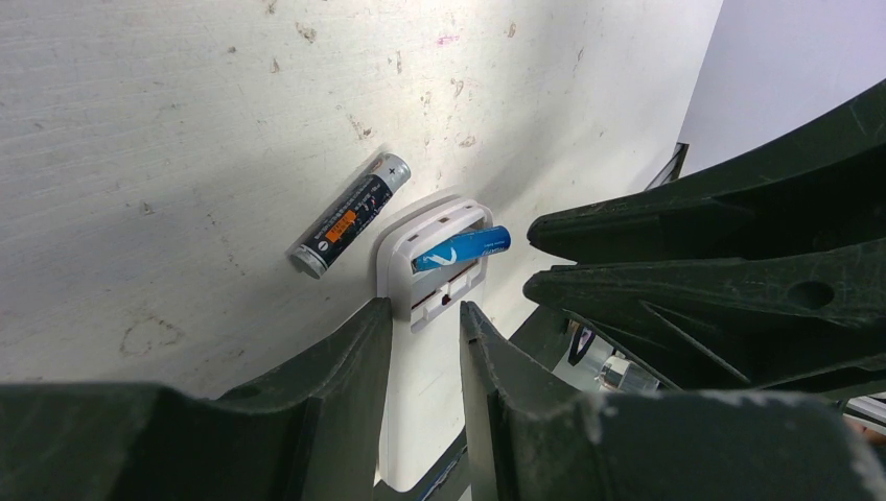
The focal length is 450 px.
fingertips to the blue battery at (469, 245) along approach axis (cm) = 2.4
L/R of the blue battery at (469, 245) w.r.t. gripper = right
